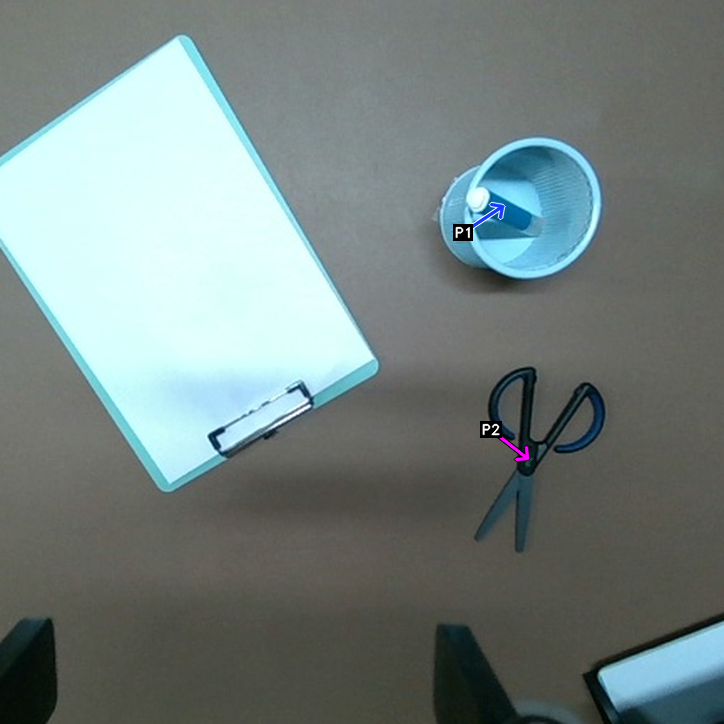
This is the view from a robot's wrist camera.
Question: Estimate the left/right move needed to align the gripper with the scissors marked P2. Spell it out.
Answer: right twenty-one centimetres

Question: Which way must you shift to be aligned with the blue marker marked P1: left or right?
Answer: right

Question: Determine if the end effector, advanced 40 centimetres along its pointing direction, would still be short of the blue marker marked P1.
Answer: no

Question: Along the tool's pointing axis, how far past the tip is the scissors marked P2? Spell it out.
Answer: thirty-eight centimetres

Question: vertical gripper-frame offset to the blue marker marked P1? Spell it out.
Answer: up sixteen centimetres

